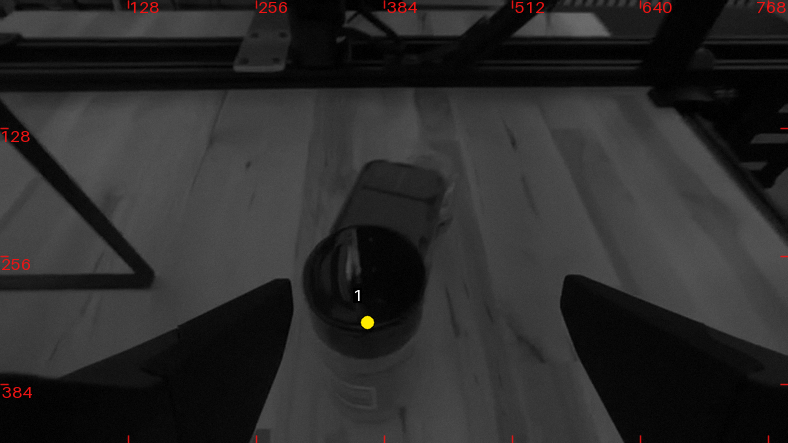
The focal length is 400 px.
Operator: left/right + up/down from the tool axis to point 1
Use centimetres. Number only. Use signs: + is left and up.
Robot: (2.0, -1.8)
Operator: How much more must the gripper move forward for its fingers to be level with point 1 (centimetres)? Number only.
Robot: 1.4
